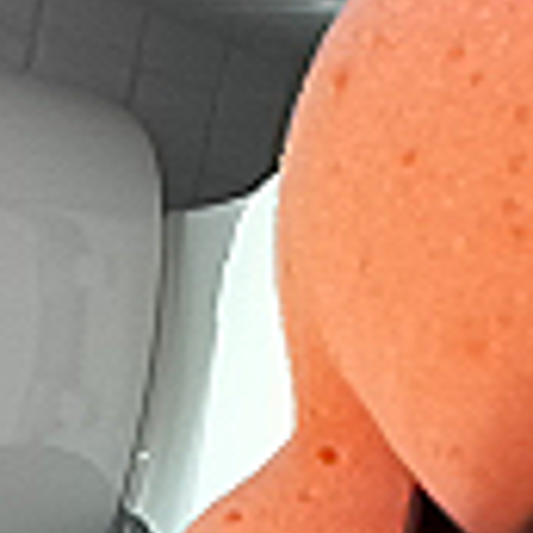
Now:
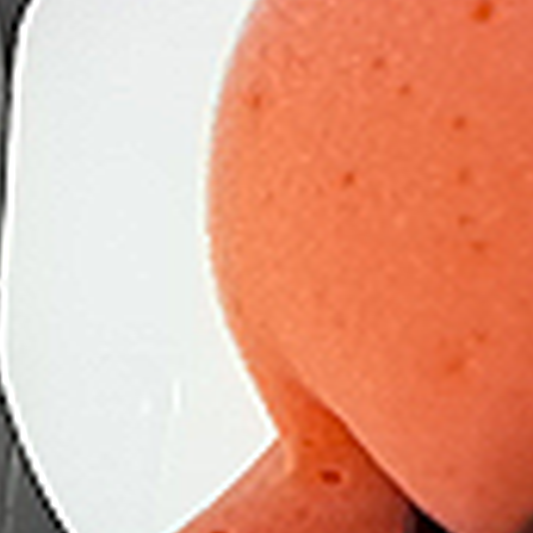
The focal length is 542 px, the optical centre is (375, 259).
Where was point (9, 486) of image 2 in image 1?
out of view
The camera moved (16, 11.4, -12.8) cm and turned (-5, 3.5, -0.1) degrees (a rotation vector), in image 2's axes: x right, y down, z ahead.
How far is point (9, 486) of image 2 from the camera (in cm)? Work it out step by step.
Match in image 1: out of view, so can't triangulate
Depth by eye: about 78.4 cm
